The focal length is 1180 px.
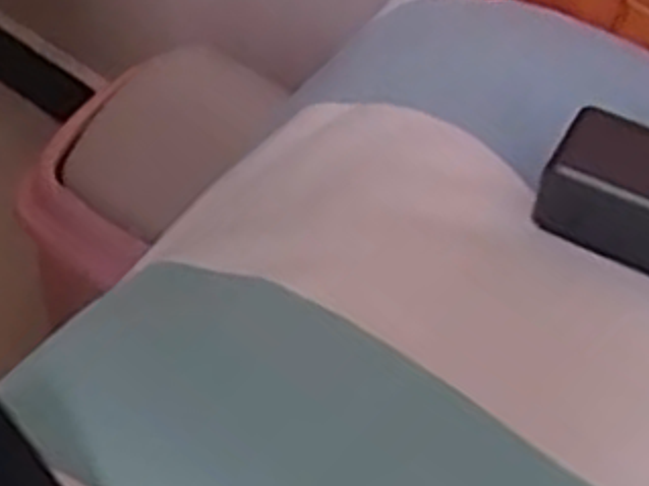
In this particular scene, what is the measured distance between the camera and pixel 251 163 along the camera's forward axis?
67.8 centimetres

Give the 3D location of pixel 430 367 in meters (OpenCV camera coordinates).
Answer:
(0.052, 0.061, 0.582)

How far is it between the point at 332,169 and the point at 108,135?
1.310ft

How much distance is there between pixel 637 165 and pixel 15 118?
3.507ft

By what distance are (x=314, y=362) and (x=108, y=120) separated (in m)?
0.49

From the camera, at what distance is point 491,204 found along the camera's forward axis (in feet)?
2.15

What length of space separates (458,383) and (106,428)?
7.97 inches

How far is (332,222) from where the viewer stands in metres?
0.64

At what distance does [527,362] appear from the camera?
23.15 inches

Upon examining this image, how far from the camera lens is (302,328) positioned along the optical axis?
2.003 ft

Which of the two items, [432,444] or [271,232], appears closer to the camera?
[432,444]

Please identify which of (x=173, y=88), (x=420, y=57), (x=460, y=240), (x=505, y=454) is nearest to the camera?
(x=505, y=454)

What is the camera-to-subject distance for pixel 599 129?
2.144 feet

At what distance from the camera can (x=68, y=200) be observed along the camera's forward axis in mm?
982

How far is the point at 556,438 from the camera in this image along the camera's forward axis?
22.12 inches

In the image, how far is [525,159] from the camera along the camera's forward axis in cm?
68.3

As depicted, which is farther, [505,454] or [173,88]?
[173,88]

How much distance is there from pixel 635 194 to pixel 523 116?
0.09 m

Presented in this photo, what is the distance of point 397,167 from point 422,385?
0.14m

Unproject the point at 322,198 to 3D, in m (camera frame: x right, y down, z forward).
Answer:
(-0.002, -0.024, 0.654)

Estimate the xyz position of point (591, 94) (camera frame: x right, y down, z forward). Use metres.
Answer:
(0.141, -0.078, 0.661)

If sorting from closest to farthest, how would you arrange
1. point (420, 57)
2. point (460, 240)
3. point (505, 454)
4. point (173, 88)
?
1. point (505, 454)
2. point (460, 240)
3. point (420, 57)
4. point (173, 88)

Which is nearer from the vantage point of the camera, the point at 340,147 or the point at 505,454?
the point at 505,454
